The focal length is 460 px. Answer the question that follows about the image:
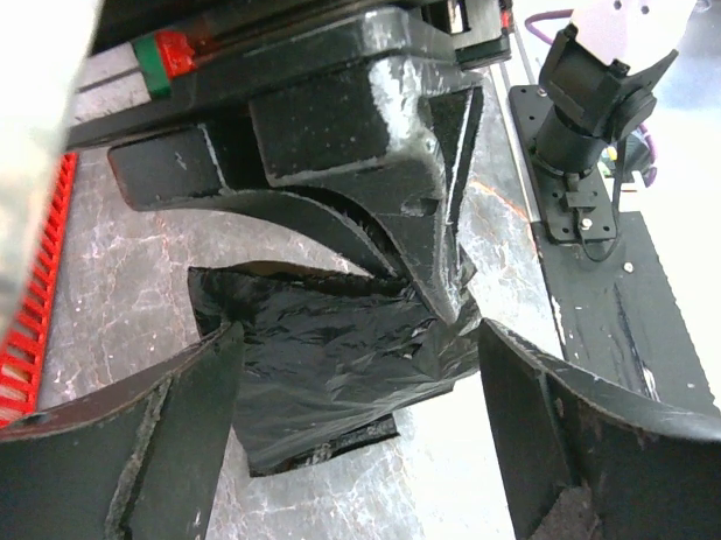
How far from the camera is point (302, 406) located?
0.18m

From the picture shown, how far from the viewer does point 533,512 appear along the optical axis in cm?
9.8

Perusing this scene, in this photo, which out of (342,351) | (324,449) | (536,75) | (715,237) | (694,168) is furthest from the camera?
(536,75)

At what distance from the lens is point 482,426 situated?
1.165ft

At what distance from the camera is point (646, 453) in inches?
2.31

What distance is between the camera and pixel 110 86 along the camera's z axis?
0.06 meters

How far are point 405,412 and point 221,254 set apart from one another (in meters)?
0.21

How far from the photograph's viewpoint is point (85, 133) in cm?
6.8

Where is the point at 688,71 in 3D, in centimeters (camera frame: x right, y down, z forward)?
(38.7, -23.4, 53.0)

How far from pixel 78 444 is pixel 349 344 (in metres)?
0.10

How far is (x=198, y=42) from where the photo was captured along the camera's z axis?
0.06 m

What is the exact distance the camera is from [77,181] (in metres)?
0.45

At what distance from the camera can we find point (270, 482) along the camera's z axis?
335 millimetres

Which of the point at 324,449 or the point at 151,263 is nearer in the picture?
the point at 324,449

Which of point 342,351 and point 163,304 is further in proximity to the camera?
point 163,304

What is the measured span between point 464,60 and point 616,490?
8.9 centimetres

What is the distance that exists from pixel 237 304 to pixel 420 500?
260 millimetres

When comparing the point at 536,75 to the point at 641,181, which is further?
the point at 536,75

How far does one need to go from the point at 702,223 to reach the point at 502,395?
1.453 feet

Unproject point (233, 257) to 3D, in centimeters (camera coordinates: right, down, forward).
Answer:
(-11.5, -1.2, 41.6)

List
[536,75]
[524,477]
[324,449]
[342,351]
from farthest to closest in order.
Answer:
1. [536,75]
2. [324,449]
3. [342,351]
4. [524,477]

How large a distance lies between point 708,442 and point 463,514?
1.064 feet

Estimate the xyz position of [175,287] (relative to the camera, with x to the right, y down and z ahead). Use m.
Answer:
(-0.162, 0.015, 0.403)
